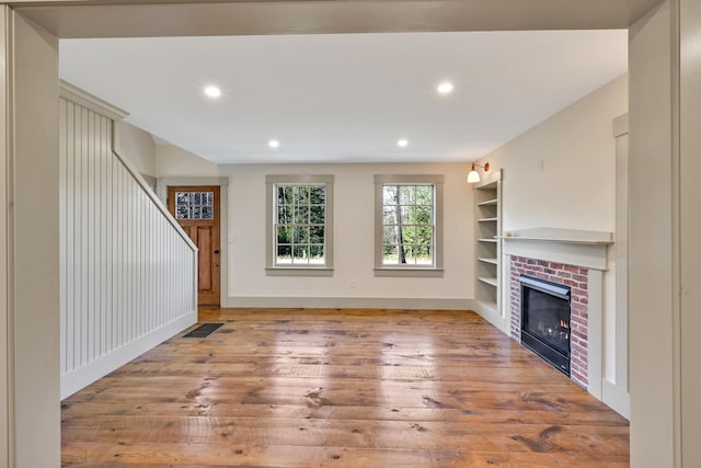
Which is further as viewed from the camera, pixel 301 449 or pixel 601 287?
pixel 601 287

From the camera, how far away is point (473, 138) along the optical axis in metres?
3.92

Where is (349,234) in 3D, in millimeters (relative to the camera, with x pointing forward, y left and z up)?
(5473, 9, 0)

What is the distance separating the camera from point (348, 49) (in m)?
1.96

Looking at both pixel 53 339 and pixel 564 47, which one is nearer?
pixel 53 339

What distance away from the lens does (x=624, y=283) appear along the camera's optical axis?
90.4 inches

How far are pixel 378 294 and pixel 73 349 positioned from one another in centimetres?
389

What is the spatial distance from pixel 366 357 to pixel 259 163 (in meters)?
3.62

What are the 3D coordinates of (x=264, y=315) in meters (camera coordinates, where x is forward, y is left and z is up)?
(5.05, 1.31, -1.24)

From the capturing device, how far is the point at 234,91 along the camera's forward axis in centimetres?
257

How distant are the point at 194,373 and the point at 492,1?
3335 millimetres

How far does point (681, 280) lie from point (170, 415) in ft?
9.10

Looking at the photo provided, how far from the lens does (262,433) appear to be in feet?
6.85

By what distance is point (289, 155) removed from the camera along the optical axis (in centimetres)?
482

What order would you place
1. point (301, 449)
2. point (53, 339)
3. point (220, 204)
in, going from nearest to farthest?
point (53, 339) < point (301, 449) < point (220, 204)

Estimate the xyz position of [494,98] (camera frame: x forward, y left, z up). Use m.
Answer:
(2.69, -1.17, 1.11)

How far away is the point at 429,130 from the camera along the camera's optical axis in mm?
3590

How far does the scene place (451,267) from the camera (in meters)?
5.39

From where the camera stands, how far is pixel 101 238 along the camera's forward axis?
9.40 ft

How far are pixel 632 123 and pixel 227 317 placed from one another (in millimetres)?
5031

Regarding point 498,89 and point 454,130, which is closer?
point 498,89

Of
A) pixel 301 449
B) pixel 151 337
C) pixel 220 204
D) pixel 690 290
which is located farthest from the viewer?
pixel 220 204

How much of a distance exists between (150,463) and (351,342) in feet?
7.43
